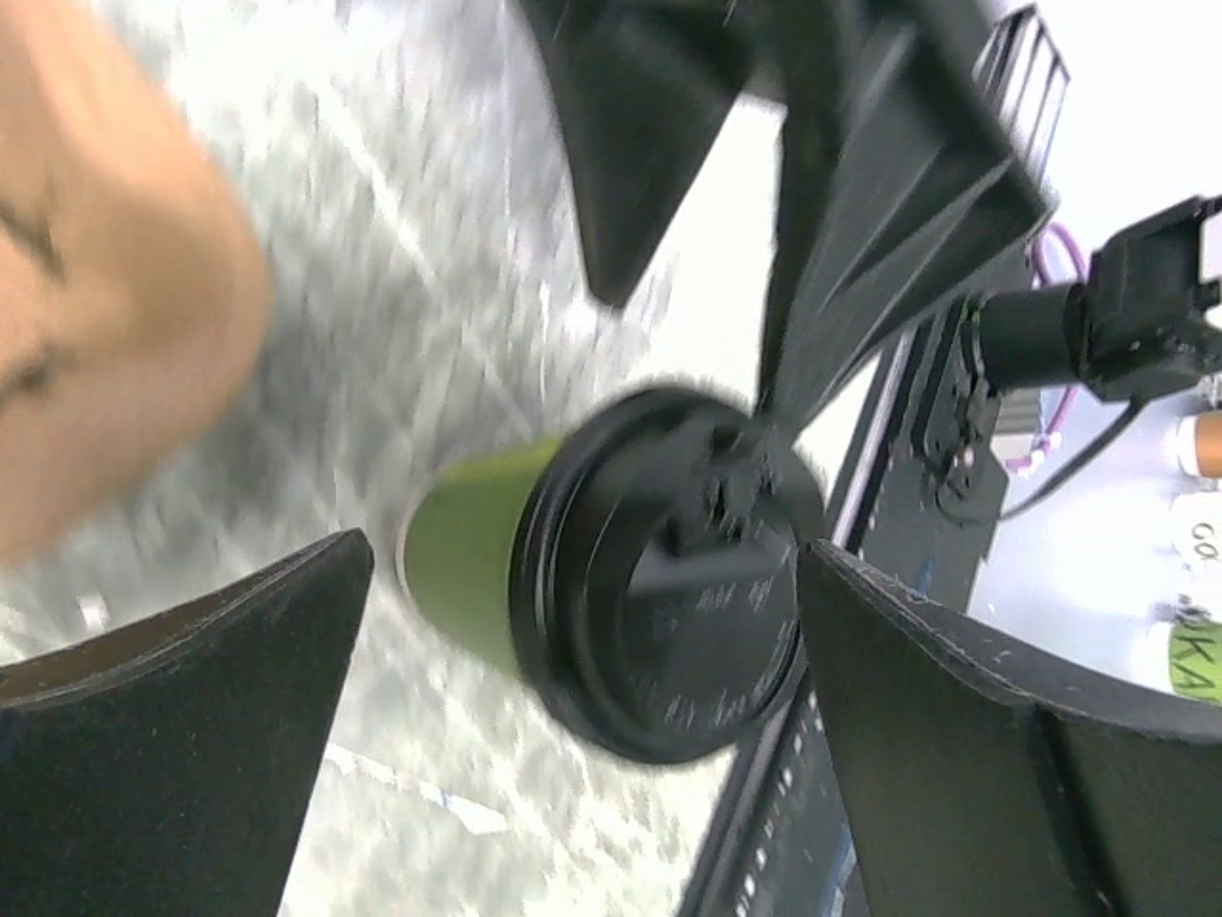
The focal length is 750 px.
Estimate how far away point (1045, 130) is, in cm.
57.1
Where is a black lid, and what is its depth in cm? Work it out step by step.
Pixel: (669, 520)
Opposite edges: (634, 758), (694, 392)
Size in the image = √((694 - 634)² + (758 - 392)²) = 371 px
Physical size ≈ 8.2 cm
Depth = focal length × physical size / size in the image = 750 × 8.2 / 371 = 16.6 cm
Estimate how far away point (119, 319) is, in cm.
17.3
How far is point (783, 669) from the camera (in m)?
0.183
